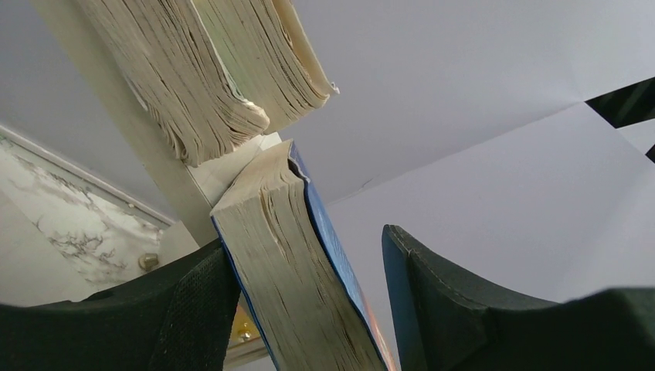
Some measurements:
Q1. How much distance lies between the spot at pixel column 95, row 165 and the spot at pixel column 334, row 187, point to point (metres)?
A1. I'd say 0.468 metres.

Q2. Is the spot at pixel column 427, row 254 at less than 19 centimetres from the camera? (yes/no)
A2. yes

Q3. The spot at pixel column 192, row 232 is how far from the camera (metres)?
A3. 0.144 metres.

